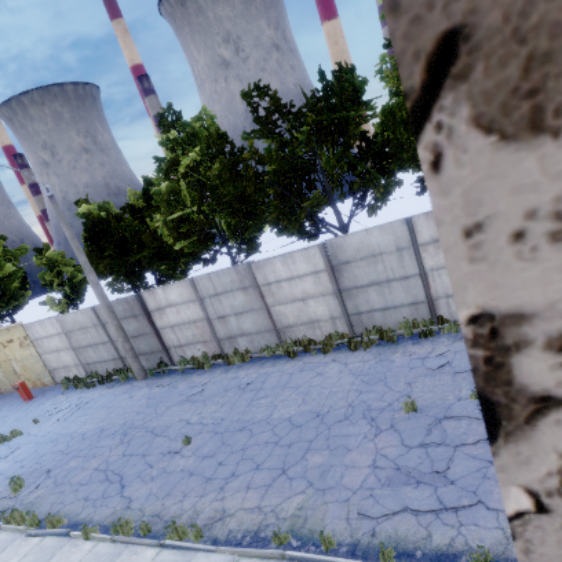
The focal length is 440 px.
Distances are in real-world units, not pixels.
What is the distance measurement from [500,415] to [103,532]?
11.7 m

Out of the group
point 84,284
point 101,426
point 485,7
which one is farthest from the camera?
point 84,284

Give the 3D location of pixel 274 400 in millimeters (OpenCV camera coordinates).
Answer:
(-171, 3762, 13391)

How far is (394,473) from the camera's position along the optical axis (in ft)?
26.9

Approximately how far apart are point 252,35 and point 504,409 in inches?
3727

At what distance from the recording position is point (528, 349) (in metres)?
0.62

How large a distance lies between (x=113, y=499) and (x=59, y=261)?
29.1m

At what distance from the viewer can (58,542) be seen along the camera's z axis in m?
10.2

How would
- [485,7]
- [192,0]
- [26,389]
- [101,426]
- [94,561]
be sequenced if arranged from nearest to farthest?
1. [485,7]
2. [94,561]
3. [101,426]
4. [26,389]
5. [192,0]

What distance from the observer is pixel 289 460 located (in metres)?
10.00

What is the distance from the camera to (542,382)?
0.62 m

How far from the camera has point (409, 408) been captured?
10.1m

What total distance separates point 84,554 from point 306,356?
902 cm

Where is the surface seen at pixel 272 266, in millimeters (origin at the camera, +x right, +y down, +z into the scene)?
(-283, -422, 16216)

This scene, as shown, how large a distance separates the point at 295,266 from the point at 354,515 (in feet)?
31.3

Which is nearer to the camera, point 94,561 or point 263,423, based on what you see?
point 94,561

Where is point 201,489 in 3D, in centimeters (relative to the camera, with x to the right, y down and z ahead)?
(-188, 502, 1016)

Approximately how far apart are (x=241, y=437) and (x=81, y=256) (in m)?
11.5

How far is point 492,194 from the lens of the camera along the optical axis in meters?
0.58

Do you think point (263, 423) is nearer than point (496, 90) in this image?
No

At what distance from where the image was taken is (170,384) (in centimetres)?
1825

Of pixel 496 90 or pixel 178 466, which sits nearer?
pixel 496 90

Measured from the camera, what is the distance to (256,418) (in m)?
12.7
